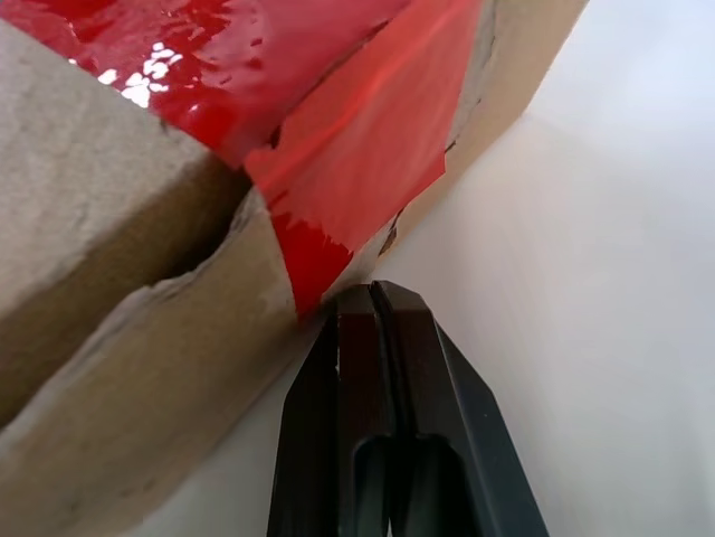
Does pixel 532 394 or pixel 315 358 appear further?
pixel 532 394

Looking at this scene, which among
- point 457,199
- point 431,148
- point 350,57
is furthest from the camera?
point 457,199

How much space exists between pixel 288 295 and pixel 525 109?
99 millimetres

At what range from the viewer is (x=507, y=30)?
0.074 meters

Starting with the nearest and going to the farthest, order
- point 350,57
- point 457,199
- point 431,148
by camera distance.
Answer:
point 350,57, point 431,148, point 457,199

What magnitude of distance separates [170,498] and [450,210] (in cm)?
9.0

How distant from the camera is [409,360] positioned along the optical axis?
2.54 inches

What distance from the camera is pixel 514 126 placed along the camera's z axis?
5.13 inches

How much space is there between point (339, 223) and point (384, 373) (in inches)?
0.91

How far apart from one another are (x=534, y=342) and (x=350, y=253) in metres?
0.051

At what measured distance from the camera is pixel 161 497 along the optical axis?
7.5 cm

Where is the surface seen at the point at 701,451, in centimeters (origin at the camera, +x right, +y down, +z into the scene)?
(7.1, 3.7, 8.8)

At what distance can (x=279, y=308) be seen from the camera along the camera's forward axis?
0.229ft

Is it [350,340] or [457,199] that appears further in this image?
[457,199]

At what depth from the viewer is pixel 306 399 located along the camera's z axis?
0.062 meters

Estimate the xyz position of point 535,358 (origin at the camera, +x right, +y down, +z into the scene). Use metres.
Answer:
(0.041, 0.020, 0.097)

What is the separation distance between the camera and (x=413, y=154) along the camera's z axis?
7.2cm

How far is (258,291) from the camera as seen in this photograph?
6.2cm

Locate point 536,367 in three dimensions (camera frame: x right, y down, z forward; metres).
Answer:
(0.041, 0.022, 0.096)

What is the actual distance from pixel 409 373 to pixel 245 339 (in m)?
0.025

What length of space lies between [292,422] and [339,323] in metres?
0.016

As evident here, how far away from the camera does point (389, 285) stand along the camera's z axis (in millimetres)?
77

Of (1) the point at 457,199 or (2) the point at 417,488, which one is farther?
(1) the point at 457,199
